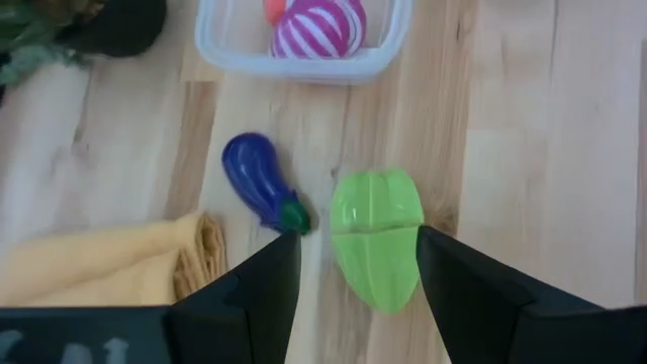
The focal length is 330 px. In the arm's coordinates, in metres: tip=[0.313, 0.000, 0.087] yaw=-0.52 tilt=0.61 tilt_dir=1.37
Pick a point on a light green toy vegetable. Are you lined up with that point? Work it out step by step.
Light green toy vegetable: at (377, 236)
Where the gripper would land, going straight down: (371, 249)
Offset right in the picture ≈ 0.003 m
Offset up in the picture ≈ 0.006 m
Picture right, in the arm's axes = (cos(yaw), sin(yaw)) = (cos(-0.52), sin(-0.52)) = (0.868, -0.497)
Picture up, in the arm's axes = (-sin(yaw), cos(yaw)) = (0.497, 0.868)
Move = offset right * picture right + offset up * picture up = 0.003 * (0.868, -0.497) + 0.006 * (0.497, 0.868) = (0.006, 0.004) m
Goal = tip + move = (0.313, 0.000) + (0.006, 0.004) = (0.319, 0.004) m
Length of the move = sqrt(0.006^2 + 0.004^2) = 0.007 m
Lined up (within 0.02 m)? 0.007 < 0.02, so yes
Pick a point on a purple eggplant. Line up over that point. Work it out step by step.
Purple eggplant: at (259, 182)
Where the gripper would land, going straight down: (371, 249)
Offset right in the picture ≈ -0.067 m
Offset up in the picture ≈ 0.041 m
Picture right, in the arm's axes = (cos(yaw), sin(yaw)) = (cos(-0.52), sin(-0.52)) = (0.868, -0.497)
Picture up, in the arm's axes = (-sin(yaw), cos(yaw)) = (0.497, 0.868)
Move = offset right * picture right + offset up * picture up = -0.067 * (0.868, -0.497) + 0.041 * (0.497, 0.868) = (-0.038, 0.069) m
Goal = tip + move = (0.313, 0.000) + (-0.038, 0.069) = (0.275, 0.069) m
Length of the move = sqrt((-0.038)^2 + 0.069^2) = 0.079 m
Lined up to begin with (within 0.02 m)? 0.079 >= 0.02, so no
